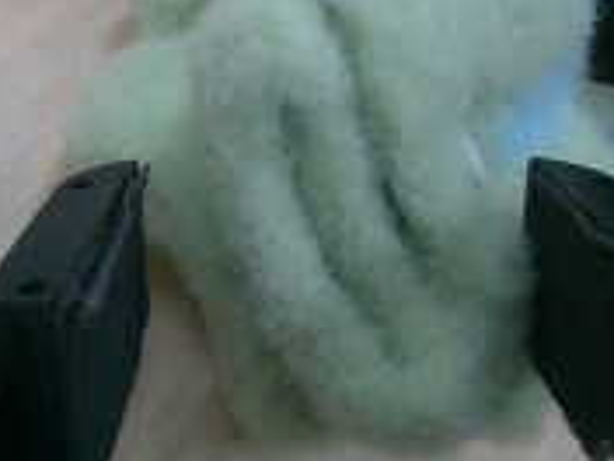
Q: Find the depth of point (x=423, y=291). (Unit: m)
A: 0.084 m
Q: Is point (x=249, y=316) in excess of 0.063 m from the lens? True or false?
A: true
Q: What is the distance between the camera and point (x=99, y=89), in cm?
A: 11.5 cm
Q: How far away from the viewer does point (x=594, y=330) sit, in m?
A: 0.078 m
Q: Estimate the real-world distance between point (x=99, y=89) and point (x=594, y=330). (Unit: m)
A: 0.078 m
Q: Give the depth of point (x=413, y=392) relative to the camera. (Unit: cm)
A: 9.2 cm
